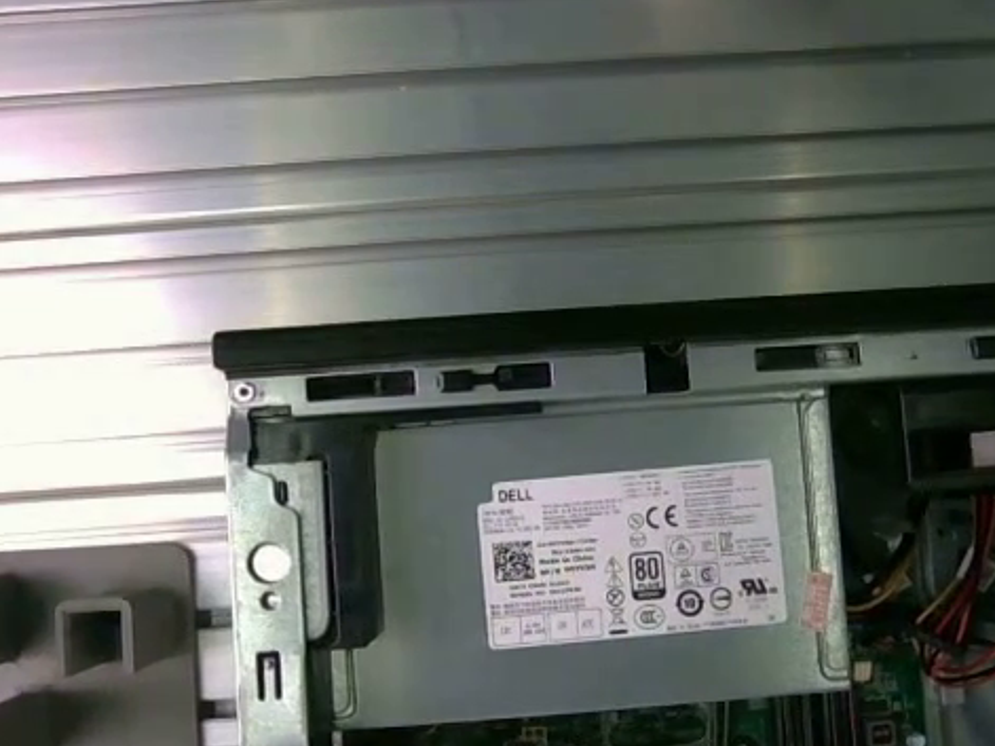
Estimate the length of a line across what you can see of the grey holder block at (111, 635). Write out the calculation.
Actual size ≈ 5.1 cm
Edges: (55, 641), (181, 628)
Size in pixels = sqrt((181 - 55)^2 + (641 - 628)^2) = 127 px
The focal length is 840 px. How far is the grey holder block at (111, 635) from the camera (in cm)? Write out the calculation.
Distance from the camera = focal length * actual size / size in pixels = 840 * 5.1 / 127 = 33.7 cm
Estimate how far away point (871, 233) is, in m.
0.385
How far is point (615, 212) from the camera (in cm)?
38.3
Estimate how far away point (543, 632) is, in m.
0.214
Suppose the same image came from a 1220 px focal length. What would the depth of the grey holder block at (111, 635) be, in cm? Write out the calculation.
Distance from the camera = focal length * actual size / size in pixels = 1220 * 5.1 / 127 = 49.0 cm
